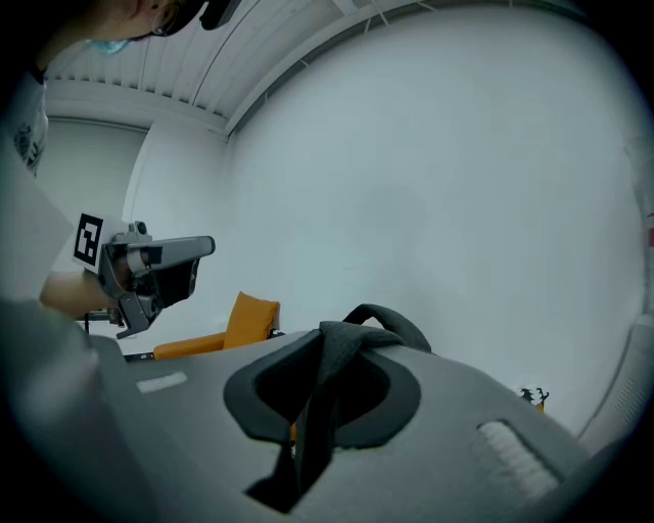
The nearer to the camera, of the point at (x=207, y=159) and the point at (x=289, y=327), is the point at (x=289, y=327).
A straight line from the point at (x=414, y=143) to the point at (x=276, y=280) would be 84.7 cm long.
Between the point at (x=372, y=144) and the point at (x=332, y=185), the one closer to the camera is the point at (x=372, y=144).
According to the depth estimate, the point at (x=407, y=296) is 41.6 cm from the camera.
